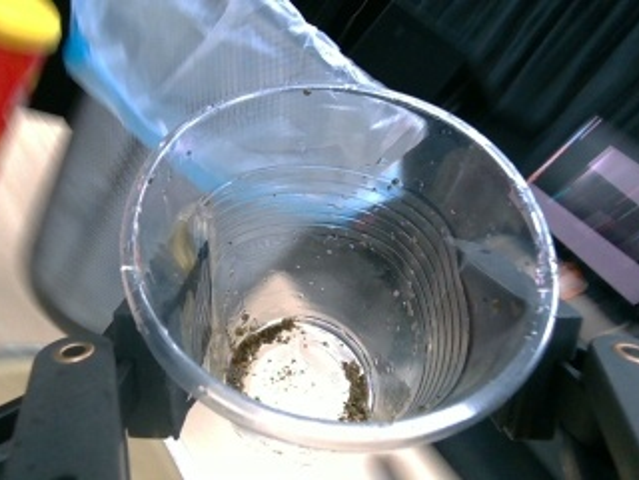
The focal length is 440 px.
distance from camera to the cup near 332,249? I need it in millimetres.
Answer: 151 millimetres or so.
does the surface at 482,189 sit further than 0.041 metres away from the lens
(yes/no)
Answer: Yes
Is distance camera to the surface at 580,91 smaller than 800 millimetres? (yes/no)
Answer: No
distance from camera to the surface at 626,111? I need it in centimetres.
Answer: About 167.1 centimetres.
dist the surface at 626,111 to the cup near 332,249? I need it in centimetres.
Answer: Roughly 194.2 centimetres in a straight line.
